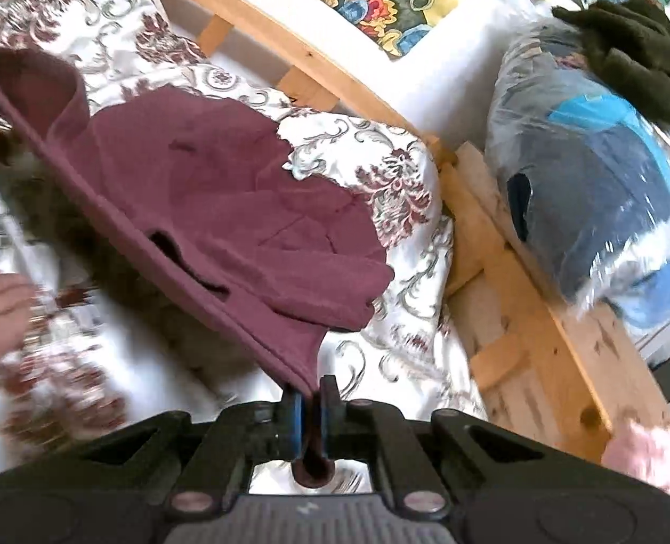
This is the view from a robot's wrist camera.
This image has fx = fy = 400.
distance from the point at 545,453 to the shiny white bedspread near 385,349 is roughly 33.0 cm
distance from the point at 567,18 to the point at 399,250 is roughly 58.4 cm
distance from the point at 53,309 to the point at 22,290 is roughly 3.4 cm
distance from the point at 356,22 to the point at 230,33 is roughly 25.6 cm
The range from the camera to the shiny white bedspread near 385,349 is 39.5 cm.
